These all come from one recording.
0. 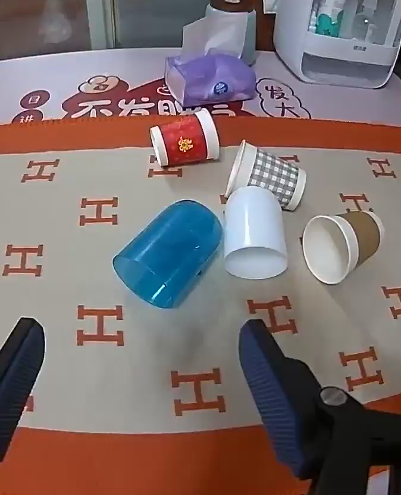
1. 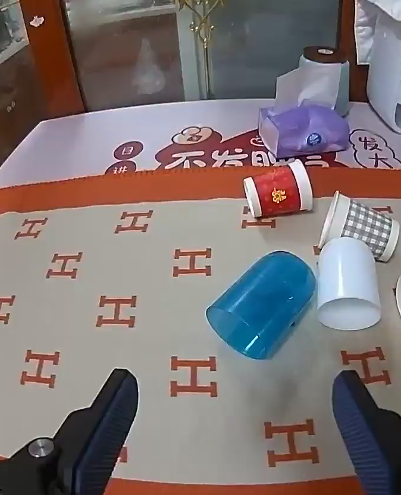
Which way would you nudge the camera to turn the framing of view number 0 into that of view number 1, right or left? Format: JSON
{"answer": "left"}

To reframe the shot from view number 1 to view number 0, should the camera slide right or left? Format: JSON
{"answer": "right"}

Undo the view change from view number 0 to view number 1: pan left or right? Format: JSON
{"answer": "right"}

